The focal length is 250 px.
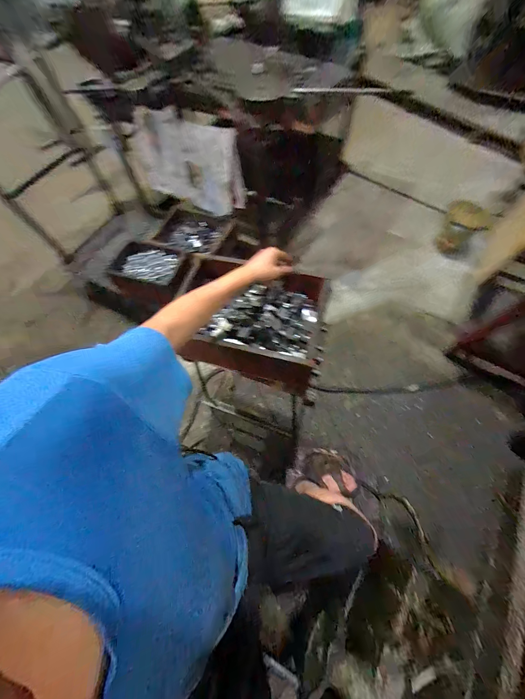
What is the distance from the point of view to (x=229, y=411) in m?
1.019

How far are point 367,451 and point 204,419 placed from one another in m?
0.835

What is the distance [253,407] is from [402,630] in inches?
36.47

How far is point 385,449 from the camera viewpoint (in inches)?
49.60

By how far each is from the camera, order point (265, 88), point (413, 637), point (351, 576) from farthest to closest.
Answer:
point (265, 88), point (351, 576), point (413, 637)

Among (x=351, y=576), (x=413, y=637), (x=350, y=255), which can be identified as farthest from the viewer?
(x=350, y=255)

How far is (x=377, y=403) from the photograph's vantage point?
1.314 metres

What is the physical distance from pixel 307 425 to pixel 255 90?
1.589m

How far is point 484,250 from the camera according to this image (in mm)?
1499

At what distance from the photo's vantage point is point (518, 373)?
47.34 inches

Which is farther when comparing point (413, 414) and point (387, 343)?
point (387, 343)

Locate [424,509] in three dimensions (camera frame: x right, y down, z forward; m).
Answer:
(0.708, 0.698, 1.099)

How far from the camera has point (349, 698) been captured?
417 millimetres

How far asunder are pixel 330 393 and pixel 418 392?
443 millimetres

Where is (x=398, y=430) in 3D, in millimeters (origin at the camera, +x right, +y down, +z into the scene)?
(688, 410, 1271)

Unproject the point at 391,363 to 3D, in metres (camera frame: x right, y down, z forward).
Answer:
(0.703, 0.075, 1.375)

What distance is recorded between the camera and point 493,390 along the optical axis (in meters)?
1.229

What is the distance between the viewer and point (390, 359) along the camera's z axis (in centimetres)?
138.5

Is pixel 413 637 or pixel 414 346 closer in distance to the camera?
pixel 413 637

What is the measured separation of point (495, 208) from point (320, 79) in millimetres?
1697

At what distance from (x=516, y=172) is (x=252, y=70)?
1.923m

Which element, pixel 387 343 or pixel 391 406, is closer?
pixel 391 406

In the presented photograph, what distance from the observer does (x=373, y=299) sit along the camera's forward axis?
1.585 metres
